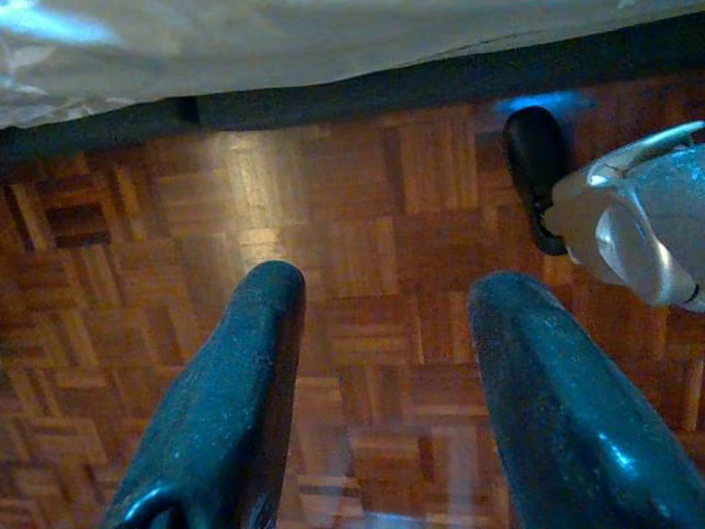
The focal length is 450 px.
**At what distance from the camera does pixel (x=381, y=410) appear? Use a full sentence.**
The distance between the lens and pixel (x=381, y=410) is 806 mm.

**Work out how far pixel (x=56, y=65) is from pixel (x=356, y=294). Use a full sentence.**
Pixel (x=56, y=65) and pixel (x=356, y=294) sit about 529 mm from each other.

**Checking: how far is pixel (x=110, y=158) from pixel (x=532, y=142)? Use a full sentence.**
Taking depth into account, pixel (x=110, y=158) and pixel (x=532, y=142) are 655 mm apart.

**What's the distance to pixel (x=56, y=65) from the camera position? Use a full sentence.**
Looking through the camera, pixel (x=56, y=65) is about 268 mm away.

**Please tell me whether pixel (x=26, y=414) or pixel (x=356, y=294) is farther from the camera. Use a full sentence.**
In this photo, of pixel (x=26, y=414) and pixel (x=356, y=294), the more distant one is pixel (x=26, y=414).

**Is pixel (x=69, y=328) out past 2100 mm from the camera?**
No

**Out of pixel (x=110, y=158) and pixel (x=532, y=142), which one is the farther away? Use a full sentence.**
Depth comparison of pixel (x=110, y=158) and pixel (x=532, y=142): the farther is pixel (x=110, y=158).

